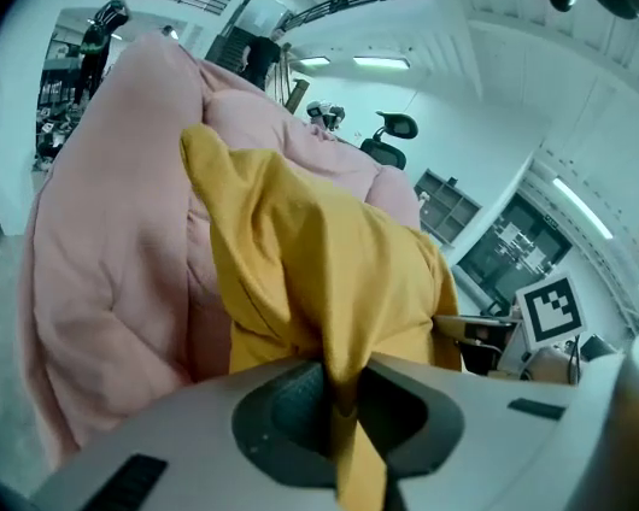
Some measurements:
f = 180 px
camera to the point at [445, 159] distance pls
No need to be exact. Don't use digits.
=> six feet
camera to the point at [376, 104] distance pls
No need to be exact. Don't use digits.
=> eight feet
camera to the point at [417, 112] distance pls
No need to be exact. Don't use digits.
=> seven feet
camera to the point at [496, 256] distance pls
No need to be exact. Don't use digits.
=> ten feet
